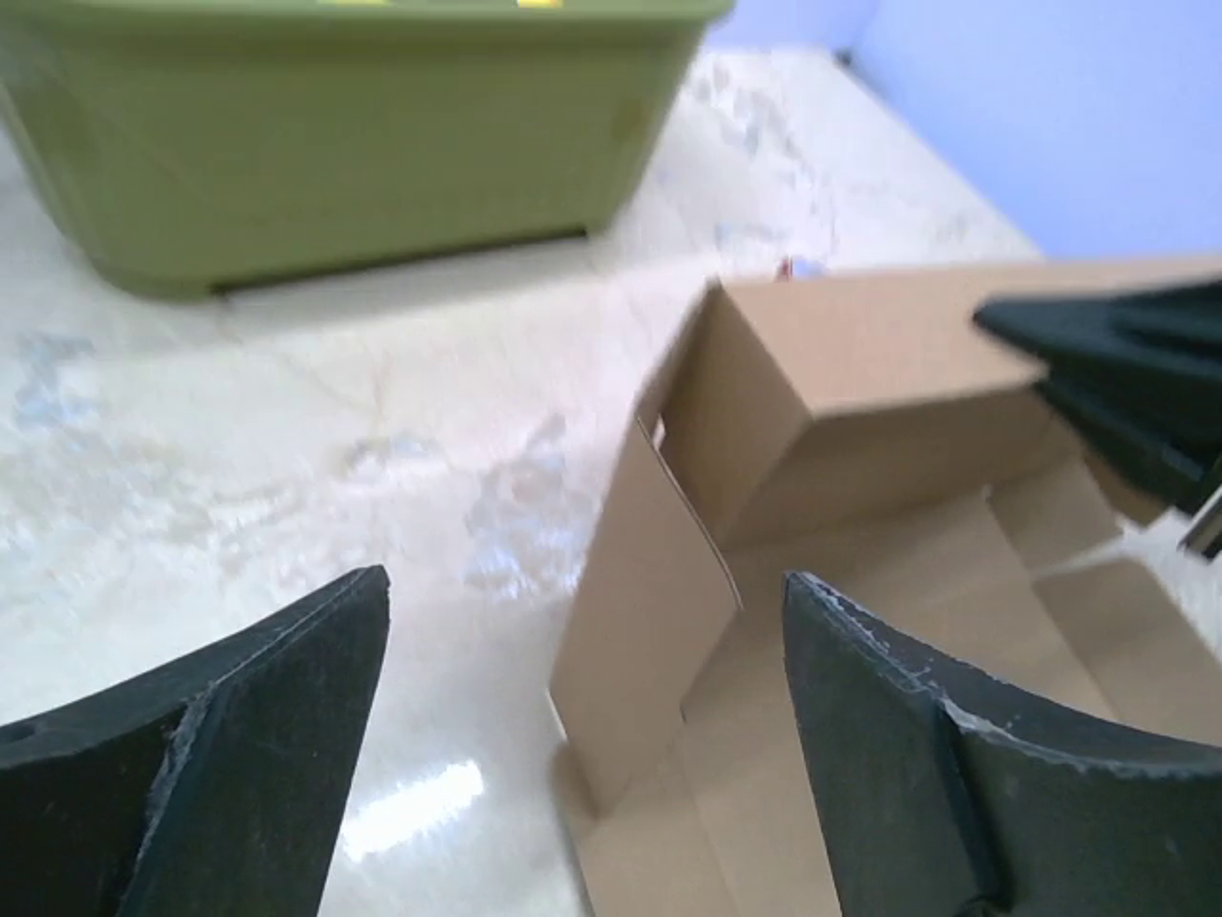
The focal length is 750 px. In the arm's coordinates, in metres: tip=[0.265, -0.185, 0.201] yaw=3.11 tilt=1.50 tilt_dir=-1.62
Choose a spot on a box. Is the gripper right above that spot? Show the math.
Box: pixel (969, 514)
Where the gripper would land: (482, 809)
Error right in the image ≈ 0.276 m
Error up in the image ≈ 0.181 m
Image right, in the arm's axes = (cos(yaw), sin(yaw)) = (cos(3.11), sin(3.11)) = (-1.000, 0.032)
Image up, in the arm's axes = (-sin(yaw), cos(yaw)) = (-0.032, -1.000)
Move = error right × image right + error up × image up = 0.276 × (-1.000, 0.032) + 0.181 × (-0.032, -1.000) = (-0.282, -0.172) m
Goal = tip + move = (0.265, -0.185) + (-0.282, -0.172) = (-0.017, -0.357) m
Length of the move = √((-0.282)² + (-0.172)²) = 0.330 m
Lined up (within 0.02 m)? 0.330 ≥ 0.02, so no
